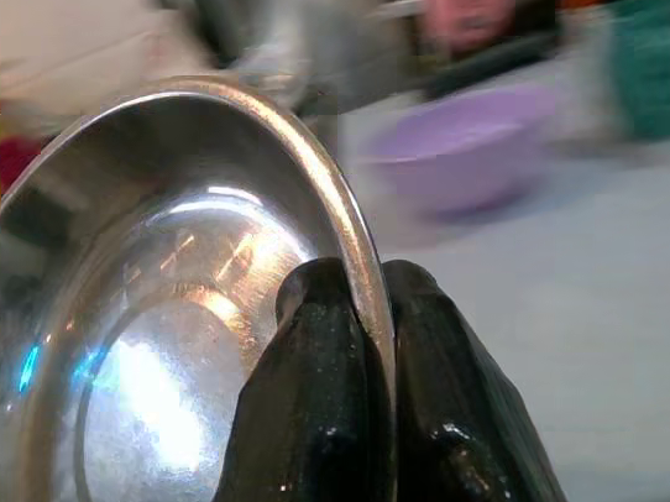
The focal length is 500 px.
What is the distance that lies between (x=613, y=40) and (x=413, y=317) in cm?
36.0

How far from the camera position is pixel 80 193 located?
152 mm

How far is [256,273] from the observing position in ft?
0.439

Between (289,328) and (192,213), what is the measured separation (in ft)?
0.300

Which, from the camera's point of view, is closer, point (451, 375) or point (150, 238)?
point (451, 375)

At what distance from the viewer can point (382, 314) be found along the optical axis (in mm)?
73

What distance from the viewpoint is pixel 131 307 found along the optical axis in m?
0.157

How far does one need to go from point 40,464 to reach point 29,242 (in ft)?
0.230

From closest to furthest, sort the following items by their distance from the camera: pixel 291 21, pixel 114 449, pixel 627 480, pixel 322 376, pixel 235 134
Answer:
1. pixel 322 376
2. pixel 235 134
3. pixel 114 449
4. pixel 627 480
5. pixel 291 21

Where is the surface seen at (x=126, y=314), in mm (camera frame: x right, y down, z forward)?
(-66, 20, 158)

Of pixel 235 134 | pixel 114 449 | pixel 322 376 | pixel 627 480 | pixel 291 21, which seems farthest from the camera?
pixel 291 21

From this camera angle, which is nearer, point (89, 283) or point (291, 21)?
point (89, 283)

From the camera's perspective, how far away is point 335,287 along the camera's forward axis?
0.080 m

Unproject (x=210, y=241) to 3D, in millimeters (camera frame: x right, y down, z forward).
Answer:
(-37, -3, 147)

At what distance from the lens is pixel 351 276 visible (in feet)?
0.251

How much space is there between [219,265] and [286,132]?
0.060m

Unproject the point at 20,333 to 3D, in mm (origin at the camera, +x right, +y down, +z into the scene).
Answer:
(-104, 27, 161)

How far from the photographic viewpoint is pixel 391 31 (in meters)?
0.940

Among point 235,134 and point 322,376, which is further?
point 235,134

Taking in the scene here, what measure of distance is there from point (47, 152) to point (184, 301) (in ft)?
0.190

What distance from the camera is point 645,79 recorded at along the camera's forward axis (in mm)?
340

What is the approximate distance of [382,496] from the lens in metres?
0.065
